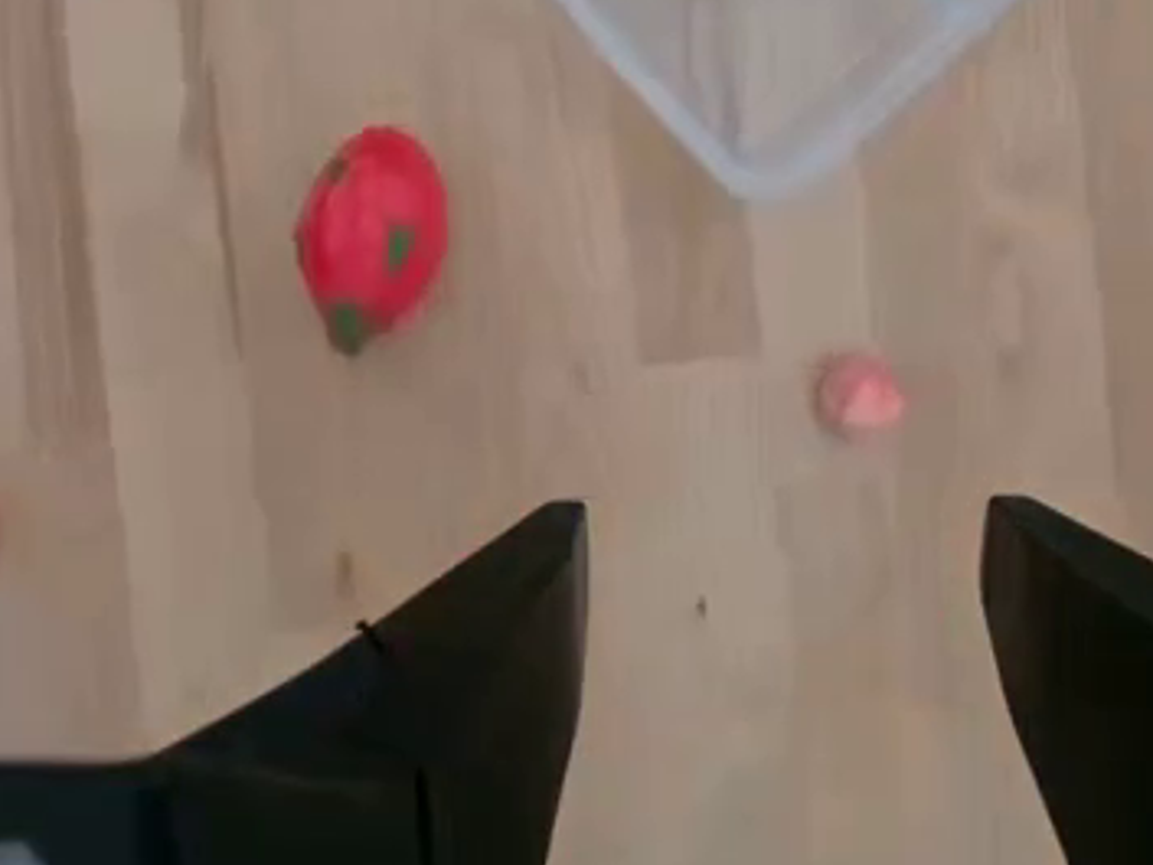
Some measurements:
Am I right that the small pink fruit at (x=860, y=403) is wider than 6 centimetres?
(a) No
(b) Yes
(a)
Could you tell me the width of the strawberry at (x=373, y=226)?
(a) 4.2 centimetres
(b) 5.8 centimetres
(b)
In this picture, how far from the camera is the strawberry at (x=373, y=226)?
(a) 54.4 centimetres
(b) 13.1 centimetres
(c) 33.8 centimetres
(d) 21.1 centimetres
(c)
